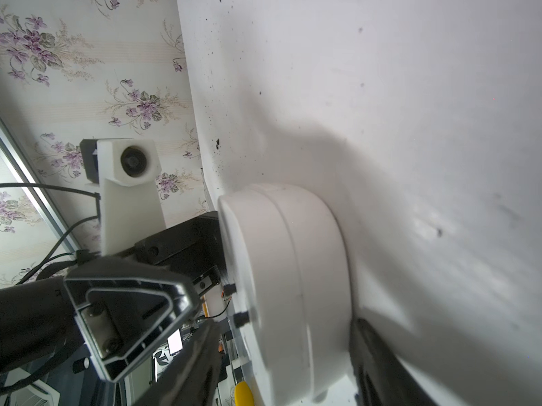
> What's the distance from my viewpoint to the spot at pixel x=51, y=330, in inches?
6.9 inches
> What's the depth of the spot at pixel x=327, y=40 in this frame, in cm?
7.2 centimetres
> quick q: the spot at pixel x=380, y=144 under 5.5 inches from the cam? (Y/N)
Y
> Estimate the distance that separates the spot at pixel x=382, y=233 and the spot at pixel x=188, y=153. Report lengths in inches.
27.7 inches
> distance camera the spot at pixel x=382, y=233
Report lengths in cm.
7.1 centimetres
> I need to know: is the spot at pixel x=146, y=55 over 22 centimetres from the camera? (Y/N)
Y
